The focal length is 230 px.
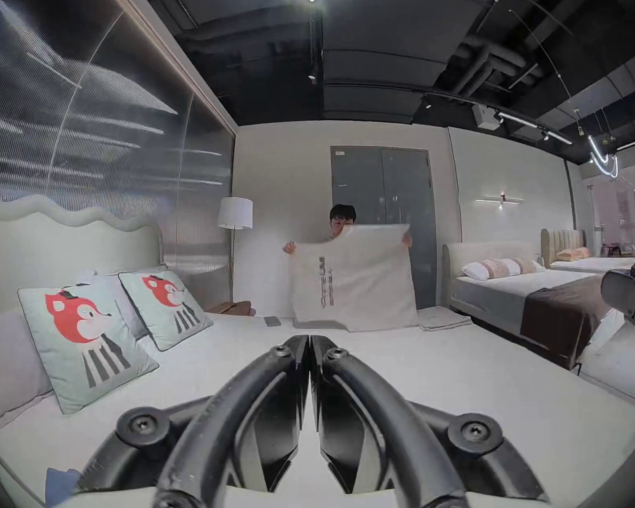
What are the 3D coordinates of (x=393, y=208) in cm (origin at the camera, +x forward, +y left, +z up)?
(290.9, -102.9, 60.9)

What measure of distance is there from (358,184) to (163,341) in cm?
277.4

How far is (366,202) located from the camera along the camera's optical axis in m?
2.912

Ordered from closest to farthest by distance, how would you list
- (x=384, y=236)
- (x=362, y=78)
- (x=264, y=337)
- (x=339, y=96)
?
(x=264, y=337) → (x=384, y=236) → (x=362, y=78) → (x=339, y=96)

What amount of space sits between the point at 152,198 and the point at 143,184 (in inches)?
5.50

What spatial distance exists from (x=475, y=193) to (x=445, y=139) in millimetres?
950

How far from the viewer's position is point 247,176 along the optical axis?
2919 millimetres

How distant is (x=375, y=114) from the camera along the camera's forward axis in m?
2.726

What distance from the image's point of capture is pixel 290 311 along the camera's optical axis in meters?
2.929

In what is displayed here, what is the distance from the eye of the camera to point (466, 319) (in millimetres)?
1010

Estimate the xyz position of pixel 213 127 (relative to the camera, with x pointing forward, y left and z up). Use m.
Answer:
(2.266, 1.258, 1.509)

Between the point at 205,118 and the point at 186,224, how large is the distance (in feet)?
4.146

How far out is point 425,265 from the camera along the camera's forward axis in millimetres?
2923

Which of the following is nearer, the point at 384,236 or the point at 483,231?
the point at 384,236

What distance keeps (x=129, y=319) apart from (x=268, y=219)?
7.493 ft

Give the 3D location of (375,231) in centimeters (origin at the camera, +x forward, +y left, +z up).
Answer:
(122.8, -32.1, 12.6)

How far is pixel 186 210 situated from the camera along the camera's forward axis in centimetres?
185.4

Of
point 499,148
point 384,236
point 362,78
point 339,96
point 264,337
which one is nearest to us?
point 264,337

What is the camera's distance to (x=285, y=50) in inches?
90.93

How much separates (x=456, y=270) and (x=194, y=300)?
295.1cm

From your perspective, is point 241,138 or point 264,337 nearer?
point 264,337

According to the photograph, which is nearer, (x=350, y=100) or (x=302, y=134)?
(x=350, y=100)

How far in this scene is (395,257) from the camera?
120.9 centimetres
